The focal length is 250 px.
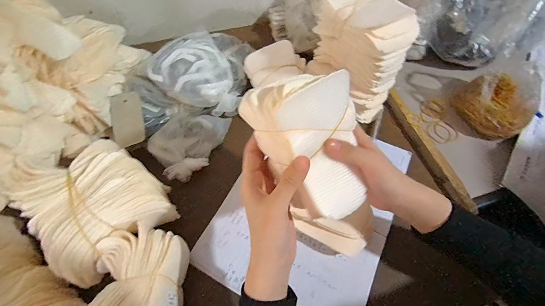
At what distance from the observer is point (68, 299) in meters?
0.31

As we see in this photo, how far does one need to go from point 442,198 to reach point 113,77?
0.55 m

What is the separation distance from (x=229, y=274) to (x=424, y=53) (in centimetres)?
57.3

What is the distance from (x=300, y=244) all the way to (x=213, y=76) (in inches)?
12.99

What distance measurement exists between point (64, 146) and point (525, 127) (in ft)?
2.58

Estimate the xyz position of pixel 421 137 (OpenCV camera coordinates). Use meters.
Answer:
(0.278, -0.029, 0.474)

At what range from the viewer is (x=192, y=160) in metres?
0.43

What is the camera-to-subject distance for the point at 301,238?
391 millimetres

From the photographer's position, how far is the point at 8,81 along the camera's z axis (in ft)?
1.01

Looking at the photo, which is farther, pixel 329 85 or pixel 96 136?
pixel 96 136

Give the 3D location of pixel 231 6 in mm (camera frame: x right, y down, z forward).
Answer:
(-97, -346, 601)

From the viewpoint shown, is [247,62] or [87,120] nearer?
[87,120]

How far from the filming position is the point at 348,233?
360 millimetres

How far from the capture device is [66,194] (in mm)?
323

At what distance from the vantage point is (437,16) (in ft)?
1.60

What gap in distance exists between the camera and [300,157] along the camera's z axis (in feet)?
0.74

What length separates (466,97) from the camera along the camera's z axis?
483mm

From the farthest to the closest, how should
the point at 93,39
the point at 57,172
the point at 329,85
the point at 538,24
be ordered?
the point at 538,24
the point at 93,39
the point at 57,172
the point at 329,85

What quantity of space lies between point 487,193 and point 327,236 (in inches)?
12.25

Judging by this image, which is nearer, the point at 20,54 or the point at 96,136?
the point at 20,54

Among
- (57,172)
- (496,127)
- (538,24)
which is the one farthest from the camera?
(538,24)

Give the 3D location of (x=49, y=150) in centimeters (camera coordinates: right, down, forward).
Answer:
(-32.8, -0.3, 37.4)

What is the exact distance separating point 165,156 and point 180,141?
35 mm
